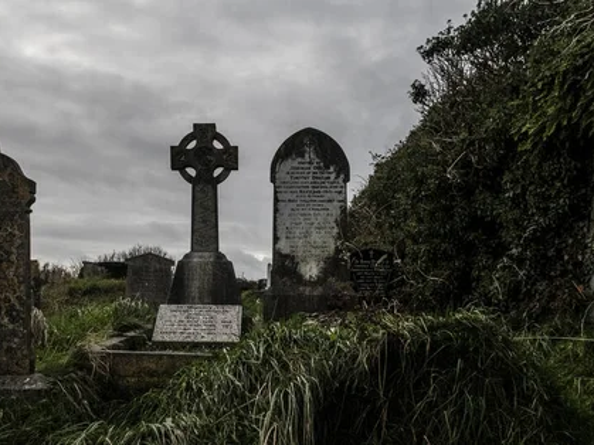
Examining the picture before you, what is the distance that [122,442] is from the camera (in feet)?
15.3

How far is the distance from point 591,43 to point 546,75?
0.63 m

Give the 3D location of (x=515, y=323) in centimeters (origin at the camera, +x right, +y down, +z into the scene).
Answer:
(262, 122, 862)

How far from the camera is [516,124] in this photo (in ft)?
29.7

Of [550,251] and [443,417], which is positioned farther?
[550,251]

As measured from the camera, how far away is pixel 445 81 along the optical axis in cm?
1815

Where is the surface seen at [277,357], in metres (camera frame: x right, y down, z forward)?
(-0.15, 1.01, 5.21)

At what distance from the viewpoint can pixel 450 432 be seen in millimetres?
4885

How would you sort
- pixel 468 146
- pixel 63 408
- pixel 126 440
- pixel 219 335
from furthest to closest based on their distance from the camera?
pixel 468 146
pixel 219 335
pixel 63 408
pixel 126 440

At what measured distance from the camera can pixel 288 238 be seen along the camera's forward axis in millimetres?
10522

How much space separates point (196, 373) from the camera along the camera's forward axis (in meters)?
5.49

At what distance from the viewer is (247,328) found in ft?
29.1

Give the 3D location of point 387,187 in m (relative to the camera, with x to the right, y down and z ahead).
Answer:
(2.26, -0.87, 17.69)

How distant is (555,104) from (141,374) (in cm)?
563

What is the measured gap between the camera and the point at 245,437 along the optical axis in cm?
475

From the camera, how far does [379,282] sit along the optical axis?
39.1 ft

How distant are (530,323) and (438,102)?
10.1m

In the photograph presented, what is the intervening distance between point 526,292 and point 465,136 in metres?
2.63

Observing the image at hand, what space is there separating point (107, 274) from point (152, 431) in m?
15.7

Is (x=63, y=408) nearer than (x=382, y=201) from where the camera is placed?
Yes

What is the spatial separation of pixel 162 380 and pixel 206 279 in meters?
3.86

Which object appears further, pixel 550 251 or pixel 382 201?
pixel 382 201

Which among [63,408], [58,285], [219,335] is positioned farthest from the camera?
[58,285]
